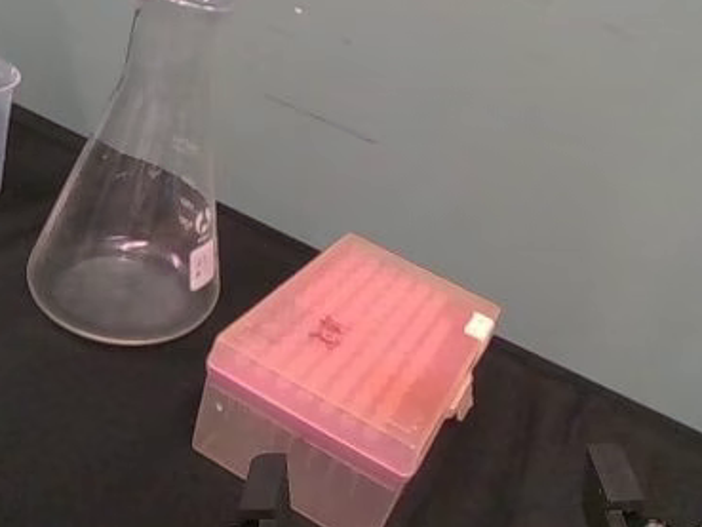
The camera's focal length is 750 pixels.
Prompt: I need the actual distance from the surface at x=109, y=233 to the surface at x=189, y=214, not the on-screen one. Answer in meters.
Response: Best guess: 0.033 m.

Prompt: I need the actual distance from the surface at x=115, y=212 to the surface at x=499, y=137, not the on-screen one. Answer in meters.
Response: Best guess: 0.409 m.

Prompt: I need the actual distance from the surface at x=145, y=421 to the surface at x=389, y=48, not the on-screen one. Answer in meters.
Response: Best guess: 0.441 m.

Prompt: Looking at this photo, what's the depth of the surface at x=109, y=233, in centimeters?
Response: Estimated at 31.3 cm.

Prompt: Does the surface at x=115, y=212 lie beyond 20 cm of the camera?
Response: yes

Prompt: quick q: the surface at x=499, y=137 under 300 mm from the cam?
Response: no

